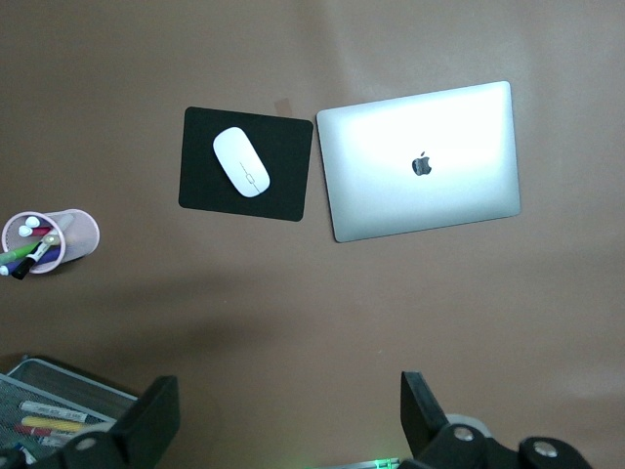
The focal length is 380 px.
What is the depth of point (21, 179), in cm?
62.5
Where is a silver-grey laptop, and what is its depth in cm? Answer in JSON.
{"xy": [424, 161], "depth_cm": 60.0}
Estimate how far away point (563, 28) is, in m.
0.571
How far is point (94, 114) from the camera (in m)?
0.607
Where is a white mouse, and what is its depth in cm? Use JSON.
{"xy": [237, 156], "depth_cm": 59.3}
